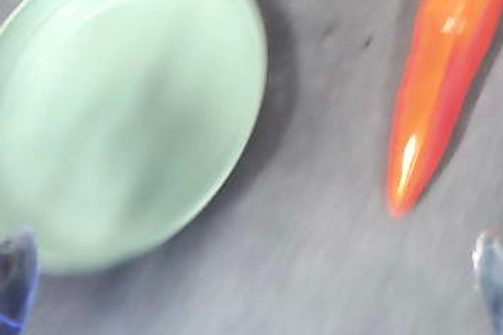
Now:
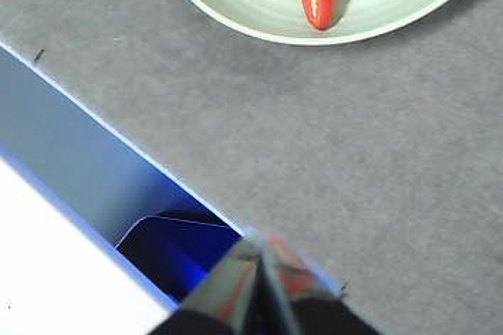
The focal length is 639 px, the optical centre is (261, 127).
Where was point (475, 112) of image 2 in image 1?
[273, 288]
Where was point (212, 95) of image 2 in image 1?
[47, 326]
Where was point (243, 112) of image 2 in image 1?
out of view
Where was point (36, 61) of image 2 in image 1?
out of view
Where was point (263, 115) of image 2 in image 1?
out of view
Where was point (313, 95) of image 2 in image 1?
[134, 305]
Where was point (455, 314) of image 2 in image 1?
out of view
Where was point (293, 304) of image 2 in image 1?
on the gripper
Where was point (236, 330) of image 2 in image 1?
on the gripper
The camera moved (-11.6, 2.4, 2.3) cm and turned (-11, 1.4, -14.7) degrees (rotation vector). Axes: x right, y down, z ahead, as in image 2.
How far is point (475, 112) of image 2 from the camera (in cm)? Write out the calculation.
Same point in image 1: (273, 288)
Lens distortion: small
Without the rotation = (273, 288) rotated by (11, -1.4, 14.7) degrees = (233, 159)
Parallax in x = 233 - 475 = -242 px
Pixels from centre = 233 - 261 = -28 px
Depth = (focal length × move right - pixels from centre × move ahead) / parallax = (639 × (-11.6) - (-28) × 2.3) / (-242) = (-7412.4 - (-64.4)) / (-242) = -7348 / (-242) = 30.4 cm
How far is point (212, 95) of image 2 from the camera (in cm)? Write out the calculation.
Same point in image 1: (47, 326)
Lens distortion: small
Without the rotation = (47, 326) rotated by (11, -1.4, 14.7) degrees = (9, 140)
Parallax in x = 9 - 212 = -203 px
Pixels from centre = 9 - 261 = -252 px
Depth = (focal length × move right - pixels from centre × move ahead) / parallax = (639 × (-11.6) - (-252) × 2.3) / (-203) = (-7412.4 - (-579.6)) / (-203) = -6832.8 / (-203) = 33.7 cm
